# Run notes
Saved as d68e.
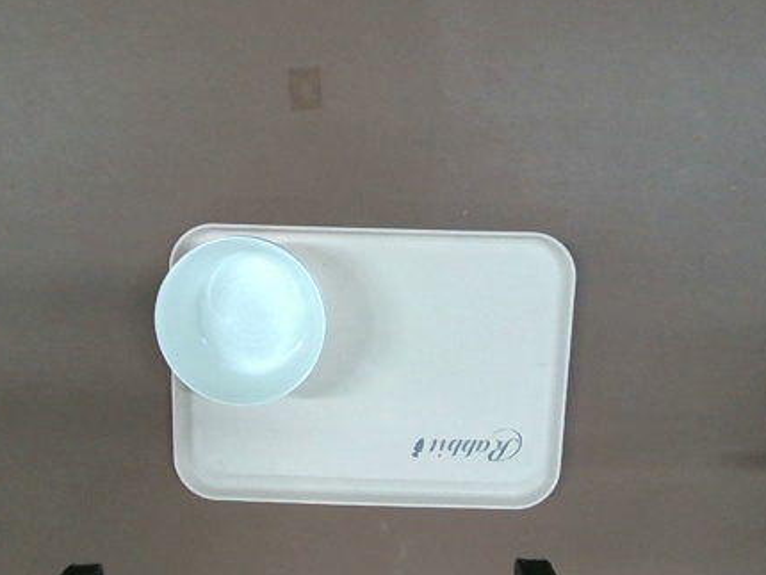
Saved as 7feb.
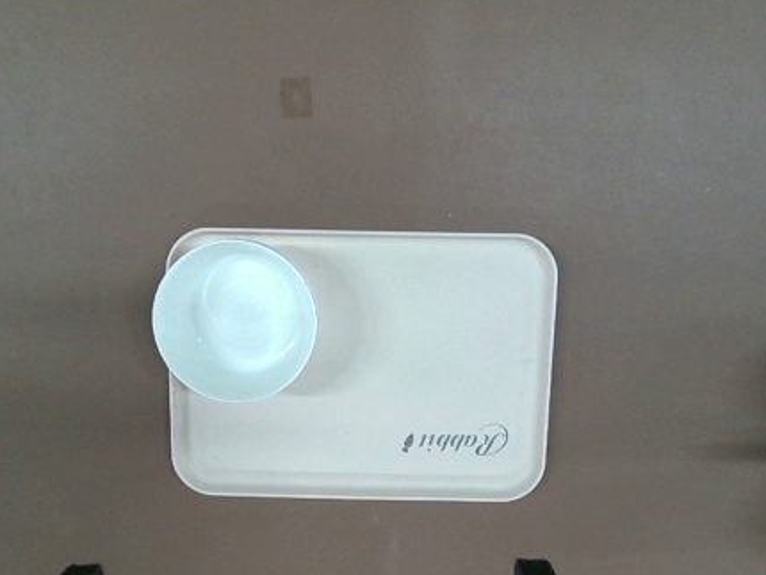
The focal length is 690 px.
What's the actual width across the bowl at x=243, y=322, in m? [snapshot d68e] Maybe 0.119 metres.
